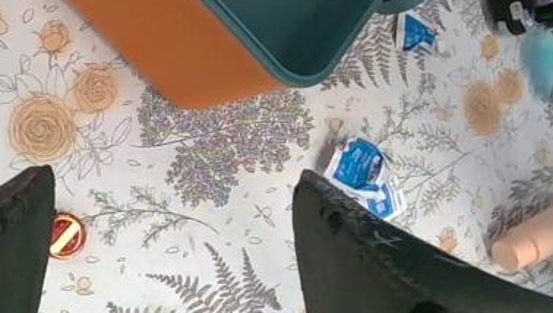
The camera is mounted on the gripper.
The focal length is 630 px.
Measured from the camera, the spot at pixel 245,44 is 28 centimeters away.
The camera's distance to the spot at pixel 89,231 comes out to 36 centimeters.
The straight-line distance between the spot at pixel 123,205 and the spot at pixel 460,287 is 31 centimeters.
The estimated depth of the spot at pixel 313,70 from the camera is 30 centimeters.
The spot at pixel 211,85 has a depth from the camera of 34 centimeters.
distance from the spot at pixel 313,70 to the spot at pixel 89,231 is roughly 17 centimeters
